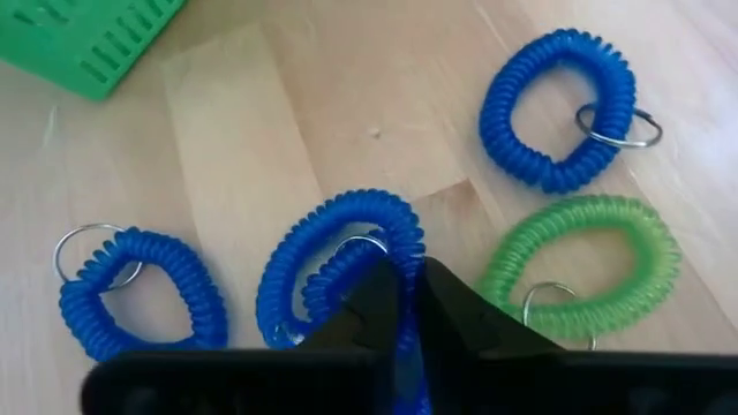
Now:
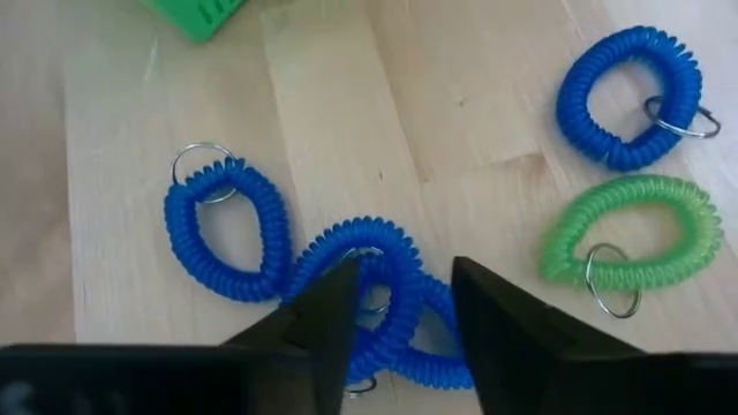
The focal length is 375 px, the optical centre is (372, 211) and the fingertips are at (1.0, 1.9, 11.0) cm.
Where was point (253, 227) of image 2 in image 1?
[173, 296]
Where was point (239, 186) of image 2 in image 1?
[144, 257]
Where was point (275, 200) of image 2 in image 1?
[189, 259]
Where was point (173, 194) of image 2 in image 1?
[68, 294]
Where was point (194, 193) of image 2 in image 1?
[92, 284]
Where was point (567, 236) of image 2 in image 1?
[501, 280]
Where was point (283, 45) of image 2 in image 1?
[186, 95]
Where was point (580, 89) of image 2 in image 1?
[502, 106]
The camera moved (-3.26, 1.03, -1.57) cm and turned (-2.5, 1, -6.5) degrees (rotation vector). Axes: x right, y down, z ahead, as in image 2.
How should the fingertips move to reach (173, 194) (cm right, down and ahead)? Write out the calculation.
In image 1: (68, 294)
Lens distortion: small
Corrected for the turn = (68, 294) rotated by (2.5, -1, 6.5) degrees = (52, 243)
Disparity in x = 52 - 173 = -121 px
Pixels from centre = 52 - 372 = -320 px
Depth = (focal length * move right - pixels from centre * move ahead) / disparity = (375 * (-3.26) - (-320) * (-1.57)) / (-121) = (-1222.5 - 502.4) / (-121) = -1724.9 / (-121) = 14.3 cm
Right of the camera = (x - centre x) * depth / focal length = (173 - 372) * 14.3 / 375 = -7.6 cm
Down from the camera = (y - centre y) * depth / focal length = (194 - 211) * 14.3 / 375 = -0.6 cm
Offset = (right, down, depth) - fingertips = (-7.6, -0.6, 14.3) - (1.0, 1.9, 11.0) = (-8.6, -2.5, 3.3) cm
Would the fingertips close on that exact spot? no
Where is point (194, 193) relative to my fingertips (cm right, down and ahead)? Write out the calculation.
In image 1: (92, 284)
Lens distortion: small
Corrected for the turn = (92, 284) rotated by (2.5, -1, 6.5) degrees = (78, 235)
Disparity in x = 78 - 194 = -116 px
Pixels from centre = 78 - 372 = -294 px
Depth = (focal length * move right - pixels from centre * move ahead) / disparity = (375 * (-3.26) - (-294) * (-1.57)) / (-116) = (-1222.5 - 461.58) / (-116) = -1684.08 / (-116) = 14.5 cm
Right of the camera = (x - centre x) * depth / focal length = (194 - 372) * 14.5 / 375 = -6.9 cm
Down from the camera = (y - centre y) * depth / focal length = (193 - 211) * 14.5 / 375 = -0.7 cm
Offset = (right, down, depth) - fingertips = (-6.9, -0.7, 14.5) - (1.0, 1.9, 11.0) = (-7.9, -2.6, 3.5) cm
Would the fingertips close on that exact spot? no
